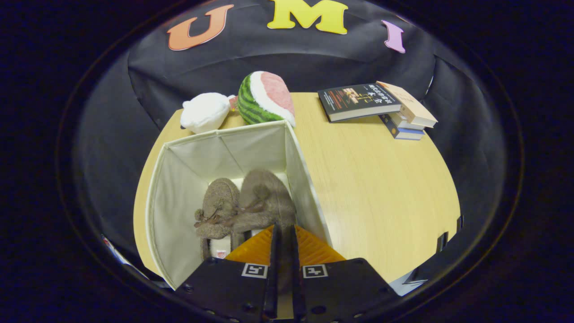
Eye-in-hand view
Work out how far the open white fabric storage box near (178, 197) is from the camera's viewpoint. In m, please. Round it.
around 0.18 metres
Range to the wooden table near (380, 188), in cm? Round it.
around 30 centimetres
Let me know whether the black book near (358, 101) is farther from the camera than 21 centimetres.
yes
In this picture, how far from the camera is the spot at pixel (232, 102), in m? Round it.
around 0.38 metres
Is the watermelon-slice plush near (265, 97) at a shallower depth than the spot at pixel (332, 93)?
yes
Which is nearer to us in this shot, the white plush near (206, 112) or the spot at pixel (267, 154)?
the spot at pixel (267, 154)
